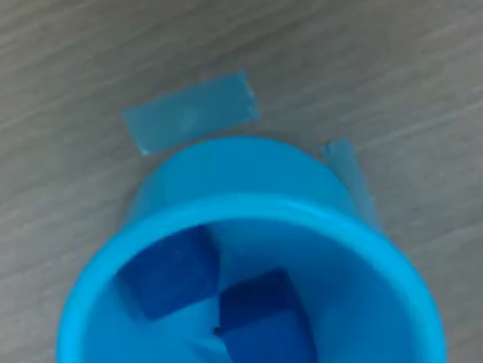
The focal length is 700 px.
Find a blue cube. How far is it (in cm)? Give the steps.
Position in the image: (264, 332)
Endpoints: (225, 346), (306, 316)
Size in pixels = √((306 - 225)² + (346 - 316)²) = 86 px
Actual size ≈ 2.9 cm
Depth = focal length × actual size / size in pixels = 700 × 2.9 / 86 = 23.6 cm
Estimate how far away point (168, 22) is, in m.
0.227
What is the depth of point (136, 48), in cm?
23.1
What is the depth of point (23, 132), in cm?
24.4
